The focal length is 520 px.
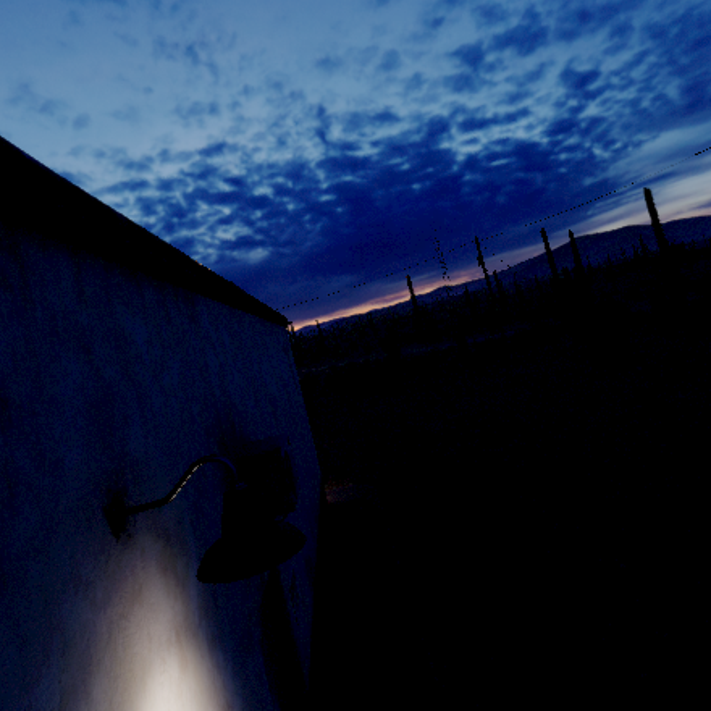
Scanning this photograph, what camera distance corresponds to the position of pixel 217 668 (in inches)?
122

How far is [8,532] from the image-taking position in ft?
5.13

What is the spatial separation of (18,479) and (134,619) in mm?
913

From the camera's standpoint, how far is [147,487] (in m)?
2.63

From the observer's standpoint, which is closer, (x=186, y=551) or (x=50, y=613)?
(x=50, y=613)

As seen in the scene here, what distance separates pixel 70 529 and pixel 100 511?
237 mm

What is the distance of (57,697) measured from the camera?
166 centimetres

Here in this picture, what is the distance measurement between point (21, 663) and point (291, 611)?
4.51 metres

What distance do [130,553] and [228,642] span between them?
142 centimetres

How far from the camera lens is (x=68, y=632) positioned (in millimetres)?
1770

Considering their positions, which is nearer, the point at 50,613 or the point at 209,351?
the point at 50,613

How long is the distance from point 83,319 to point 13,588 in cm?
113

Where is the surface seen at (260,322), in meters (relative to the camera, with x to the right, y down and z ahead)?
(-1.64, -0.60, 8.70)

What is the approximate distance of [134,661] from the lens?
217 cm

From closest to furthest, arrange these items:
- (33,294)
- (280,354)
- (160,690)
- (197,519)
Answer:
(33,294), (160,690), (197,519), (280,354)

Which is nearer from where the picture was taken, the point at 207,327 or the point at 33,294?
the point at 33,294

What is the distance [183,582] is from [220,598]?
0.65m

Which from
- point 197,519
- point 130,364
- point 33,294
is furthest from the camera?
point 197,519

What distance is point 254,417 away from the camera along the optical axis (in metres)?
6.04

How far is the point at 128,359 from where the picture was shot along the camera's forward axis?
2.70 meters

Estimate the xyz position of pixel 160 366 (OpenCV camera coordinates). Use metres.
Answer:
(-1.21, 0.05, 3.18)

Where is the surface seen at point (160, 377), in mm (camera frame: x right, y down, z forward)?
(-1190, 117, 3142)

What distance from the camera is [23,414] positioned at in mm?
1728
